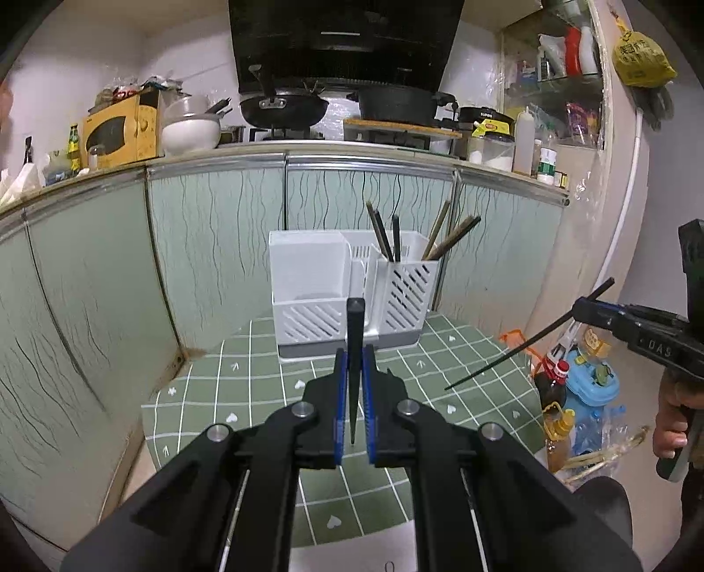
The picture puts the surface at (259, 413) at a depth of 31.2 cm.
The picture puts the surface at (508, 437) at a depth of 6.0 cm.
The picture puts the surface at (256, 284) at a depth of 77.3 cm.
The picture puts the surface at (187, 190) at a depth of 62.1 cm.
